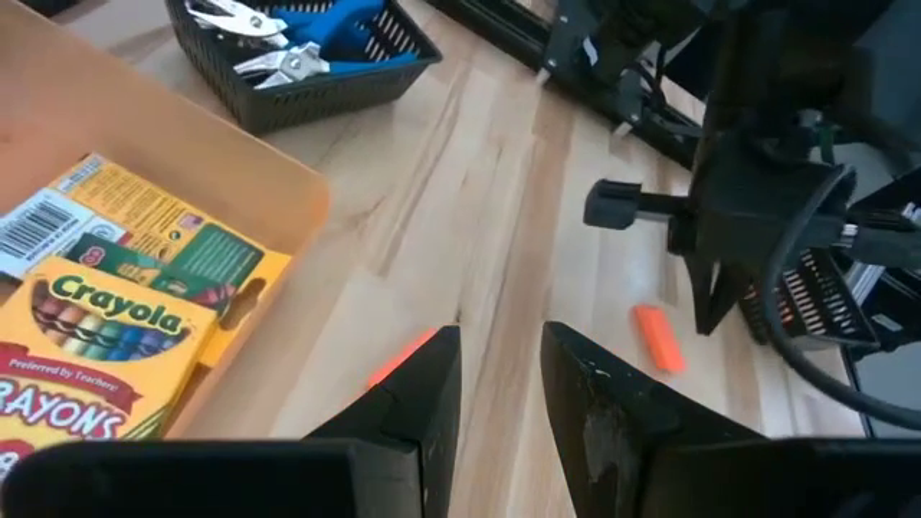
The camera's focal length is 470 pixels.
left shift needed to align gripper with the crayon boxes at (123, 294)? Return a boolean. true
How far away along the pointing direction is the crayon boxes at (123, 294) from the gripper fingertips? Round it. 4 inches
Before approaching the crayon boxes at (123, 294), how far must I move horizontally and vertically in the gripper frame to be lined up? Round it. 6 inches left and 1 inch down
